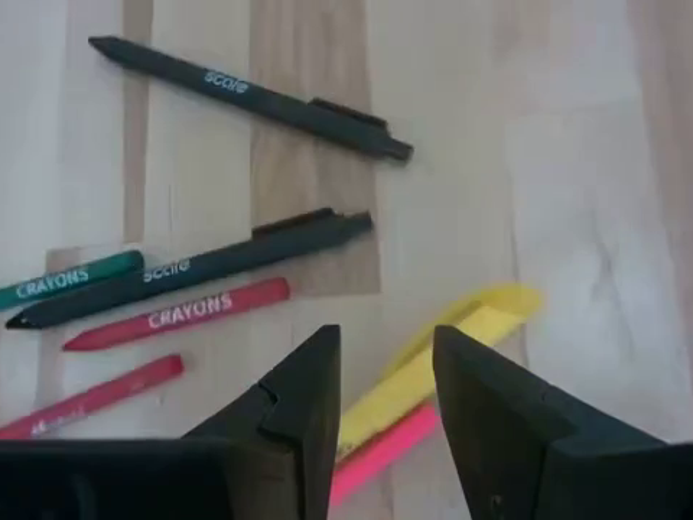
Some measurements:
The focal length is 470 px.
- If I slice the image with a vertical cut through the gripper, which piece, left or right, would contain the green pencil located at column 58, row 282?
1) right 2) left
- 2
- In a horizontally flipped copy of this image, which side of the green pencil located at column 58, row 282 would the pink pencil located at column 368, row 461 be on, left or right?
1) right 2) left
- 2
